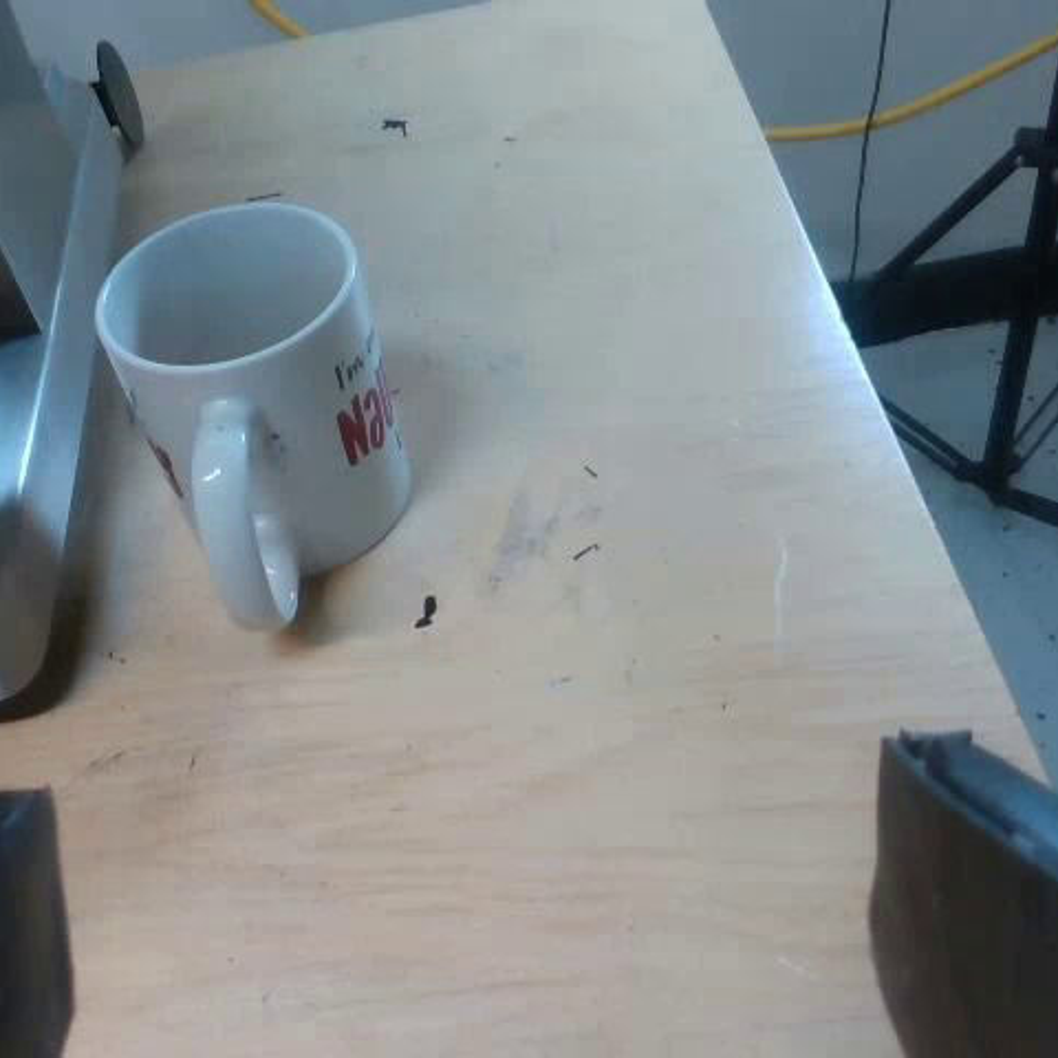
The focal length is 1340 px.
<question>So how long's the white mug?</question>
<answer>4.8 in</answer>
<question>How wide is the white mug, so I know how far to open the claw?</question>
<answer>3.0 in</answer>
<question>Compare the depth of the white mug and the tripod. Which is farther?</question>
<answer>the tripod</answer>
